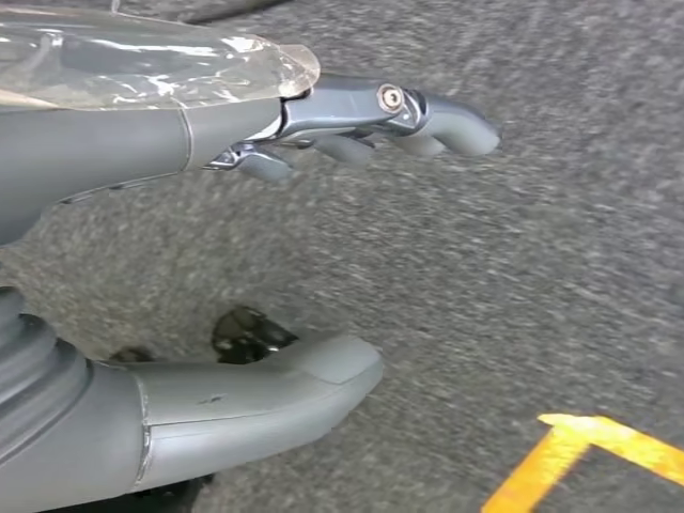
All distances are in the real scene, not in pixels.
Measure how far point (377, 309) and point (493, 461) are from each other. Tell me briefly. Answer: 28.6 cm or so.
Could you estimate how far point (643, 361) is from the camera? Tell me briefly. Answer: Approximately 62.3 cm.
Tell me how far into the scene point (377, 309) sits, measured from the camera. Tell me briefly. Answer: Maybe 70.1 cm.
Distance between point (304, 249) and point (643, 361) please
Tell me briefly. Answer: It comes to 51.7 cm.
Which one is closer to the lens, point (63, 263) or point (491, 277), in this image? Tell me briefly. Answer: Point (491, 277) is closer to the camera.
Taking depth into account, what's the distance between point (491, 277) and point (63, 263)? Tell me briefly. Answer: The distance is about 73.5 cm.
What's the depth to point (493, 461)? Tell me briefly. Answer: I'd say 67.8 cm.
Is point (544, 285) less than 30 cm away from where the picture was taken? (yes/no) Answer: no
